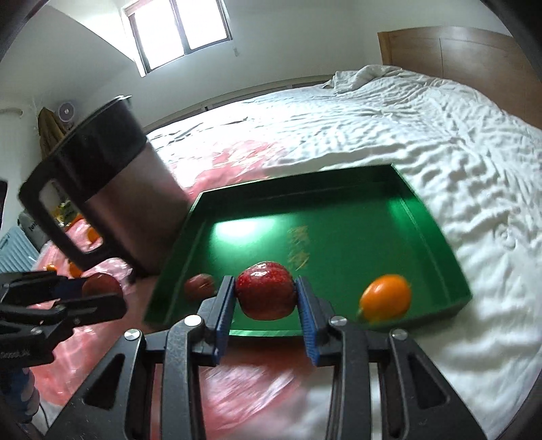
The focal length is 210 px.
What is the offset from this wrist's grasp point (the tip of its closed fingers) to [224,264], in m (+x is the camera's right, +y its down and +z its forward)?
(-0.048, 0.007, 0.111)

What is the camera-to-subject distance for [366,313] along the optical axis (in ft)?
0.455

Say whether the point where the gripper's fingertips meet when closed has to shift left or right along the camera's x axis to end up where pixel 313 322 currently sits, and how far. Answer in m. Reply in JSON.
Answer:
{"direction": "right", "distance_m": 0.019}

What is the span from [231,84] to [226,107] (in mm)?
688

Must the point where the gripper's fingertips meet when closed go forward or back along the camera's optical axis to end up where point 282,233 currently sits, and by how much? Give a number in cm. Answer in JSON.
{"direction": "forward", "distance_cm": 12.5}

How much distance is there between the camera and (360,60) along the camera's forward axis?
4.433 feet

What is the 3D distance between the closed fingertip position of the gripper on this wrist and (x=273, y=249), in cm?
11.0

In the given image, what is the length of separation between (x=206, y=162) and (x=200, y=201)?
0.609 feet

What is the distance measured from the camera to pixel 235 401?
11.0 cm

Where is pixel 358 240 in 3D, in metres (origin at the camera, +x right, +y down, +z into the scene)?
(0.104, 0.015, 0.215)

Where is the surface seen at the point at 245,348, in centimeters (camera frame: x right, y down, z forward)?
(-1.6, 9.8, 14.8)

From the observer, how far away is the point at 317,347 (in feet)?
0.223

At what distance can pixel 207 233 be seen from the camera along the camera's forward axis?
291 mm

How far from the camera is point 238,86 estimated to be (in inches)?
62.02

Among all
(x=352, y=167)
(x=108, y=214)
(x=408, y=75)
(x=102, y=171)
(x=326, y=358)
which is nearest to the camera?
(x=326, y=358)

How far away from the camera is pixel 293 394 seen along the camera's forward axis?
0.366 ft

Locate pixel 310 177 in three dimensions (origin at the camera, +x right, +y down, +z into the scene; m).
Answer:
(0.064, -0.070, 0.286)

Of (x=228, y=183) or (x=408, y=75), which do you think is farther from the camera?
(x=408, y=75)

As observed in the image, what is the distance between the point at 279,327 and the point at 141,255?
0.201 metres

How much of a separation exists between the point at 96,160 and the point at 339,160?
0.358 meters

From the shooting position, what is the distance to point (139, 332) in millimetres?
66

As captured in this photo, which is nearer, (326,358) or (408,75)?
(326,358)

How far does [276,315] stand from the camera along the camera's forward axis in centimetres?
10.3

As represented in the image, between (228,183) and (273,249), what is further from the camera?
(228,183)

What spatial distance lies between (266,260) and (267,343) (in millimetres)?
103

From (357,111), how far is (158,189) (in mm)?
605

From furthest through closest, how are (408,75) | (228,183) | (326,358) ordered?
(408,75)
(228,183)
(326,358)
